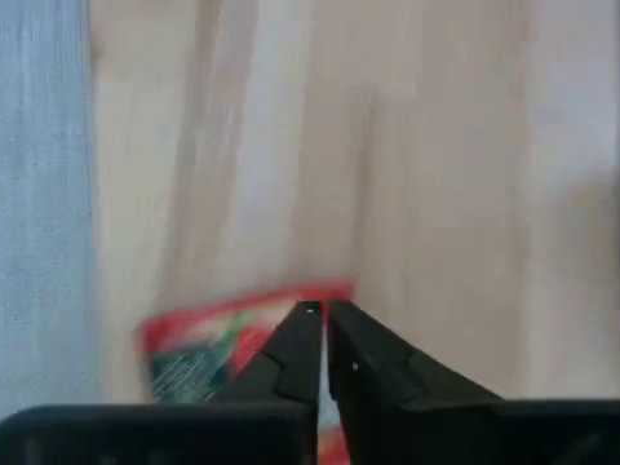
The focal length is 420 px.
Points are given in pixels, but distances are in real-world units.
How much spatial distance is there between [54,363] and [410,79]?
6.84 inches

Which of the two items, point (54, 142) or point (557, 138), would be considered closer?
point (54, 142)

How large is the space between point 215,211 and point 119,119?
5.2 centimetres

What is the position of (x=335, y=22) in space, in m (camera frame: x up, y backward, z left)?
(0.087, -0.175, -0.010)

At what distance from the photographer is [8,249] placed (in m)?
0.144

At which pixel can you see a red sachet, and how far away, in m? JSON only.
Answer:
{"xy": [213, 341], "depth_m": 0.149}

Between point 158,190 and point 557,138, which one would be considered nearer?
point 158,190

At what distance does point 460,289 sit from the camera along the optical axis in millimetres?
164

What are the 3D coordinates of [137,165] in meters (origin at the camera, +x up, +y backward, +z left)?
(0.025, -0.155, 0.066)

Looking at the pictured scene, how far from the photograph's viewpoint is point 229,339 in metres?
0.149

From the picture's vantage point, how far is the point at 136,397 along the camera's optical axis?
14.2cm

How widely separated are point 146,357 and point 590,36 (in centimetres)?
22.5

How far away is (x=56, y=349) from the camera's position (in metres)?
0.141

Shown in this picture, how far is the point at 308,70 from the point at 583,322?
147mm

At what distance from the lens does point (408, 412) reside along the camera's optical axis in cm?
5.6

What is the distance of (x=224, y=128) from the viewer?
0.161 metres

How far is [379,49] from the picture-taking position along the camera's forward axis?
0.575 feet
